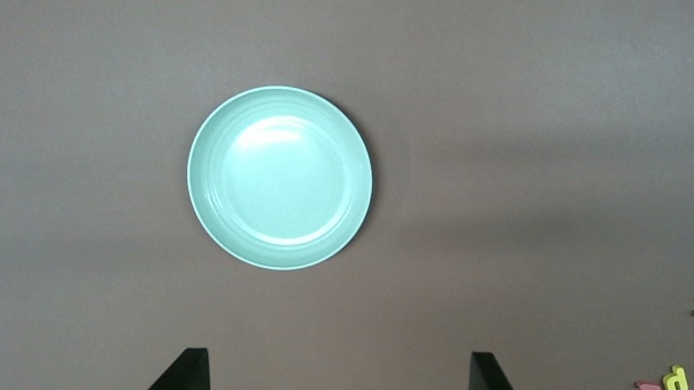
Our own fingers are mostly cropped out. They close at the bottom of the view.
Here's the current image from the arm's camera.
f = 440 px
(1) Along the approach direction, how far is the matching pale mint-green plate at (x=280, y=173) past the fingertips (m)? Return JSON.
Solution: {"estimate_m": 0.337}
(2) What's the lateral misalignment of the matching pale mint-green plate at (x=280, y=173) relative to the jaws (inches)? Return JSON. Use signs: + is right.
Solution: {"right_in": -3.5}
